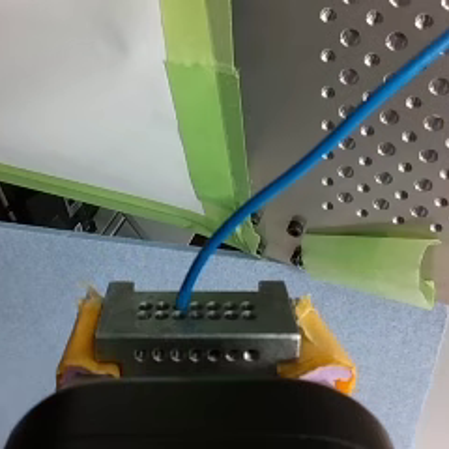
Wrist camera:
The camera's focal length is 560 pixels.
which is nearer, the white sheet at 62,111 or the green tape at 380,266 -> green tape
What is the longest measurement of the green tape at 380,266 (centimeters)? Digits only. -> 7.6
